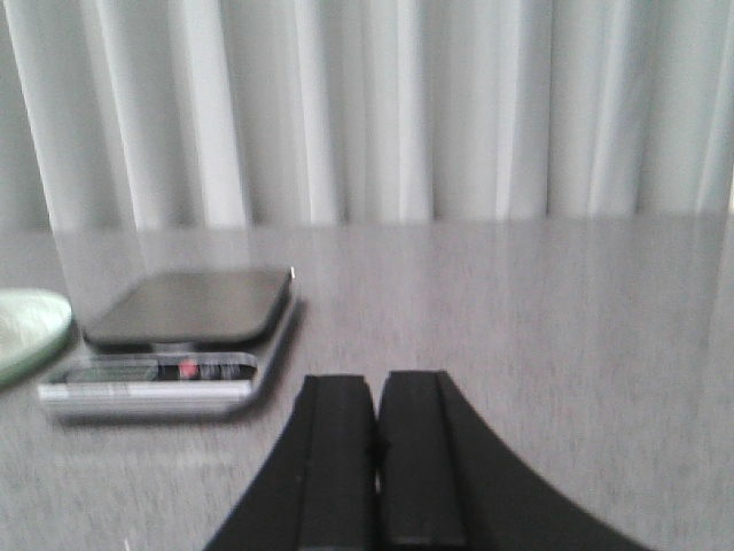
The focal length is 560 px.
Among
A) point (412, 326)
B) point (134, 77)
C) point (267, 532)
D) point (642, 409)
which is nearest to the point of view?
point (267, 532)

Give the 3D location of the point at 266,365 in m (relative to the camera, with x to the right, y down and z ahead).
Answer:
(-0.067, 0.071, 0.391)

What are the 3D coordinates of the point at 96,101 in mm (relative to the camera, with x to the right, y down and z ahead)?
(-376, -226, 804)

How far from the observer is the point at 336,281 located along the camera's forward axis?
59.5 centimetres

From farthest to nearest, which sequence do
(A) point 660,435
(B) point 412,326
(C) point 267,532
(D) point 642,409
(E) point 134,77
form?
(E) point 134,77 → (B) point 412,326 → (D) point 642,409 → (A) point 660,435 → (C) point 267,532

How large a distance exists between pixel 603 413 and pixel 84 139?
0.769 metres

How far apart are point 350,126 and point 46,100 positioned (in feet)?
1.384

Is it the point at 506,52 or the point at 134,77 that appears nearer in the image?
the point at 506,52

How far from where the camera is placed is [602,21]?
70.7 centimetres

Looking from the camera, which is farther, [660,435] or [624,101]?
[624,101]

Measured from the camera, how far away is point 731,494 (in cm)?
28.5

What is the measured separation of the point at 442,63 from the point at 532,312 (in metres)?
0.397

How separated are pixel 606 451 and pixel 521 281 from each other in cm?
26.6

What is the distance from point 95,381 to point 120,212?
538 mm

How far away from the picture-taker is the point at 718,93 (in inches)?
28.55

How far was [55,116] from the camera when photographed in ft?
2.619

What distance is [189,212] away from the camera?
0.857 meters

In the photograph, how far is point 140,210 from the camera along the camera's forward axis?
2.741ft

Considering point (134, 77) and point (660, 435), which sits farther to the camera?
point (134, 77)

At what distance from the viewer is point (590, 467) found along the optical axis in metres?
0.308

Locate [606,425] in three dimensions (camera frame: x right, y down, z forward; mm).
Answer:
(146, 98, 342)

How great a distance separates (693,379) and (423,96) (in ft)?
1.613

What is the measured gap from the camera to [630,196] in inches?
30.90
